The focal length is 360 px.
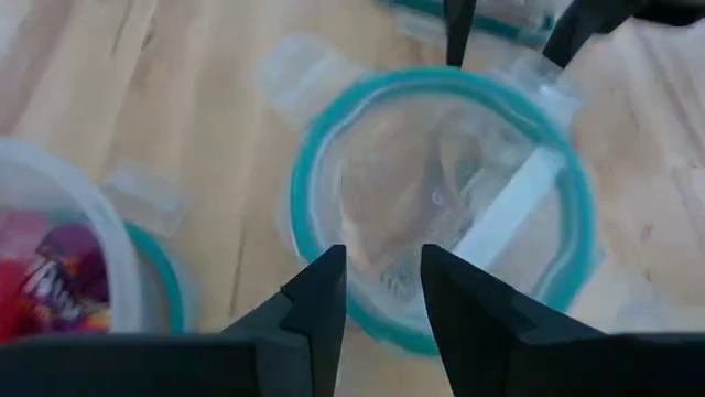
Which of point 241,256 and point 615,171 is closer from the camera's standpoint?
point 241,256

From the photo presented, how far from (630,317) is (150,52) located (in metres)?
0.383

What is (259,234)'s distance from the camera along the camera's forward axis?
0.728ft

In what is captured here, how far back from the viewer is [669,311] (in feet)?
0.725

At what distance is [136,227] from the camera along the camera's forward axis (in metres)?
0.210

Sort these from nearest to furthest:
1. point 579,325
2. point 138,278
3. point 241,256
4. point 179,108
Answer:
point 579,325 < point 138,278 < point 241,256 < point 179,108

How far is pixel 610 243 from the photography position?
238 millimetres

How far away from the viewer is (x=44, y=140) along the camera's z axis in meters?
0.235

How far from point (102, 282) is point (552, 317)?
0.558 ft

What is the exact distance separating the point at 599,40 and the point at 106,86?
16.69 inches

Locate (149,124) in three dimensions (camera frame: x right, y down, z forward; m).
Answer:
(-0.146, -0.055, 0.250)

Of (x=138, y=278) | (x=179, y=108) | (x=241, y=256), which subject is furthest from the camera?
(x=179, y=108)

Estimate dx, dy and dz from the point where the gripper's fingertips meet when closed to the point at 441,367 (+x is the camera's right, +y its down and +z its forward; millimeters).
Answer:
(41, 81, 103)

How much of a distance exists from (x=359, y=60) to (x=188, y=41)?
0.137 m

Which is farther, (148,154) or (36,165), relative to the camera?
(148,154)

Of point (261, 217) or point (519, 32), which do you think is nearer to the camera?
point (261, 217)

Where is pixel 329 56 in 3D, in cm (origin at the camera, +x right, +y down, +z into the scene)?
(-2.1, -11.6, 28.6)

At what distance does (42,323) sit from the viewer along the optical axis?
0.138 meters

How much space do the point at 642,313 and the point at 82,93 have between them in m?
0.406

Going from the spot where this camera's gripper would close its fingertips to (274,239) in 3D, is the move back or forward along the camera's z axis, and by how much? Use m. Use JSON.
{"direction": "forward", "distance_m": 0.111}

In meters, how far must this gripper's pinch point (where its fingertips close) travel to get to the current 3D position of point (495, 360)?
0.049

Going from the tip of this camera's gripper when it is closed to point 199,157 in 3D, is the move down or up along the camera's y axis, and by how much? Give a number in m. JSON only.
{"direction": "up", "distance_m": 0.049}

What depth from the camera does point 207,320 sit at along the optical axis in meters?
0.197

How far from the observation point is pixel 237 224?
0.734ft

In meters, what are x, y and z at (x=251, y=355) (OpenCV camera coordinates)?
(-0.010, 0.015, 0.034)

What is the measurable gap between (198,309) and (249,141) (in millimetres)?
116

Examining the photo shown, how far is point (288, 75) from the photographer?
27.6 cm
